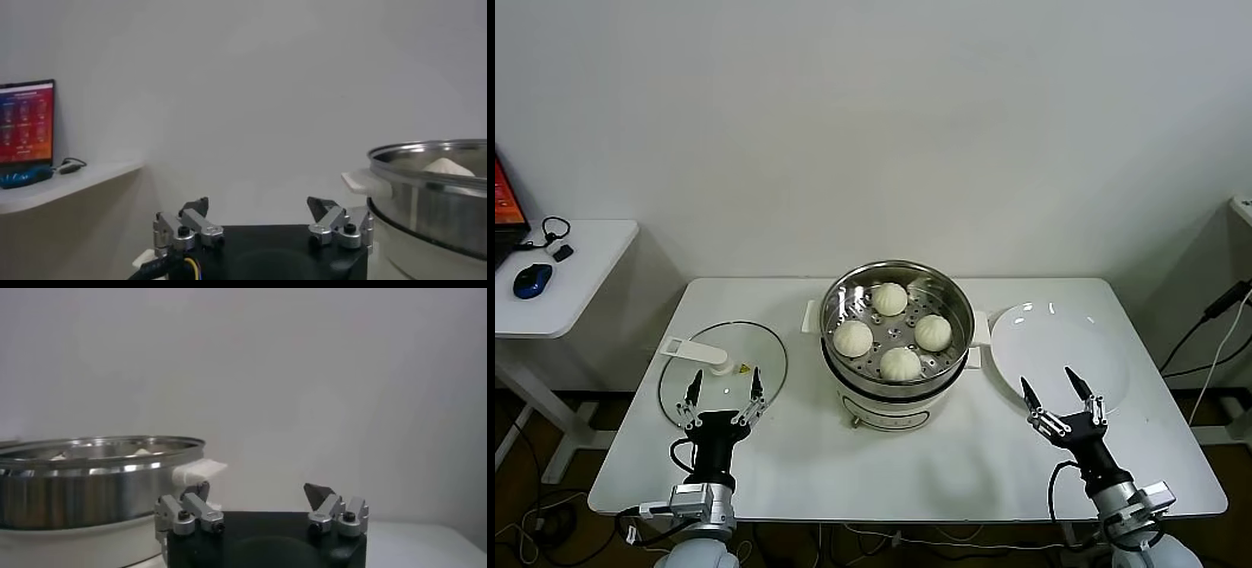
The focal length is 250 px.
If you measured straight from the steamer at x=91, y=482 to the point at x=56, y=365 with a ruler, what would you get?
22.2 inches
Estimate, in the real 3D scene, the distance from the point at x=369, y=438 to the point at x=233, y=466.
13.1 inches
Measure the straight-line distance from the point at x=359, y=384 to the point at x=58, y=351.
29.7 inches
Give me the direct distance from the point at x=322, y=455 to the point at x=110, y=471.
18.9 inches
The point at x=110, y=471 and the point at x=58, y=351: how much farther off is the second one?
15.1 inches
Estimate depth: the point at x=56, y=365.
25.5 inches
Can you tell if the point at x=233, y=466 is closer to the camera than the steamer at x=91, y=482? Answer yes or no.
No
